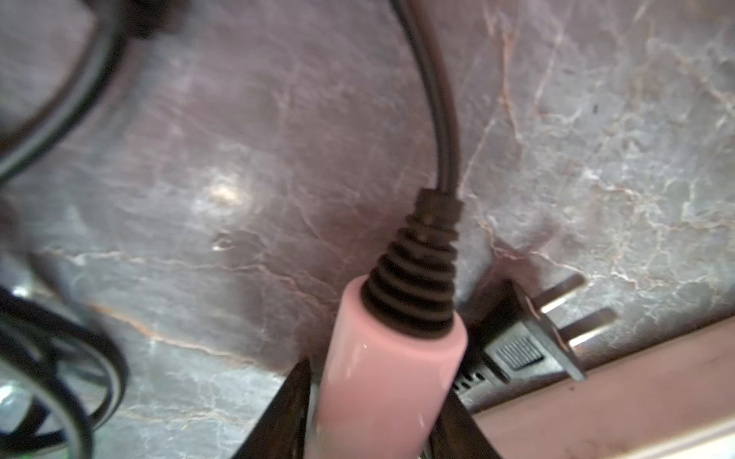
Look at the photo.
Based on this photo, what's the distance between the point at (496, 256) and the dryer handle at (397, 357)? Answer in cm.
approximately 4.8 centimetres
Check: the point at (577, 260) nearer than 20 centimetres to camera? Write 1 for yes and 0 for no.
1
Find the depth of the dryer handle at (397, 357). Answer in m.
approximately 0.056 metres
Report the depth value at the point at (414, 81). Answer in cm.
approximately 6.2 centimetres
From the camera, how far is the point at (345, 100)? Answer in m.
approximately 0.062 metres
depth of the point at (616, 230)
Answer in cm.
approximately 8.3 centimetres
